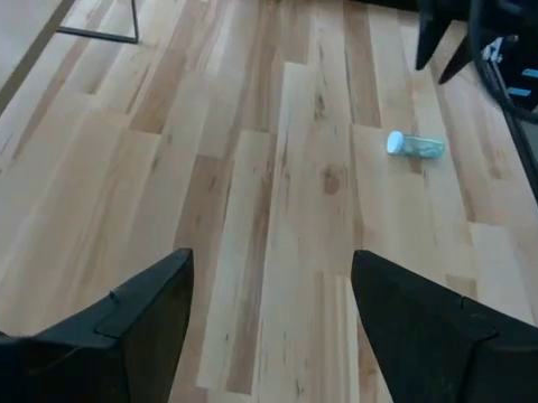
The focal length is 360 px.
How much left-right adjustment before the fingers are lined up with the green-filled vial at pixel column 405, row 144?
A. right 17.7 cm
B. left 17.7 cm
A.

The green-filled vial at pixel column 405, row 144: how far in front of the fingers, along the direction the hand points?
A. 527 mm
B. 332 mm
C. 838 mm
B.

